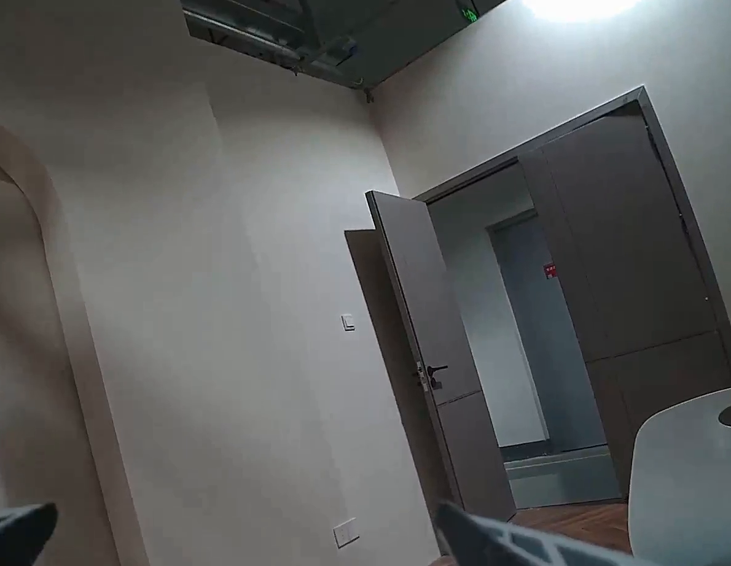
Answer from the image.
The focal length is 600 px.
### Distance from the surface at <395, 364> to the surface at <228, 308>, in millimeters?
about 1404 millimeters

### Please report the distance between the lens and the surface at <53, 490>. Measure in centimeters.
about 166.6 centimeters

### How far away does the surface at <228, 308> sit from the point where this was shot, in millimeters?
about 2309 millimeters

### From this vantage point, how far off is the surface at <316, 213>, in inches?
about 133.0 inches

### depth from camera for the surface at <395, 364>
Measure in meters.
about 3.463 meters

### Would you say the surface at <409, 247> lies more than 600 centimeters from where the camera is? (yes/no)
no

